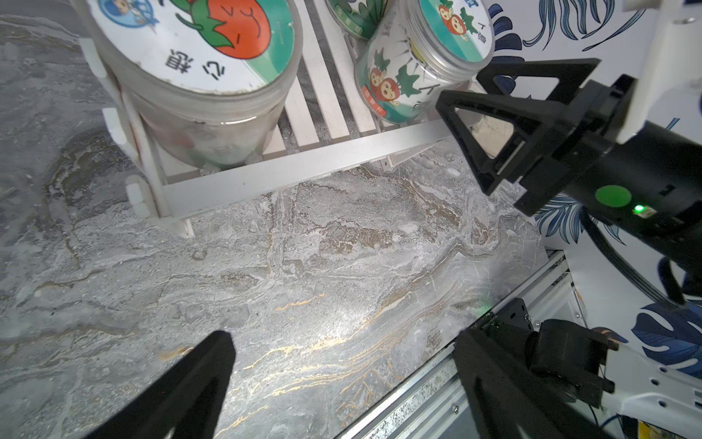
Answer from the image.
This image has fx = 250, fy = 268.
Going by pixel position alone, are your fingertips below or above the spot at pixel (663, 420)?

above

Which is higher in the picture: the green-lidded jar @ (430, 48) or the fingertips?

the green-lidded jar @ (430, 48)

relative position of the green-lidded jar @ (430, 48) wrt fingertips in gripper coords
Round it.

right 6 centimetres; up 10 centimetres; forward 14 centimetres

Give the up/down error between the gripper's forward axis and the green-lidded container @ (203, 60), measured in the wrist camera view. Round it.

up 9 centimetres

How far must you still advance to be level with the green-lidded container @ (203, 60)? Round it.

5 centimetres

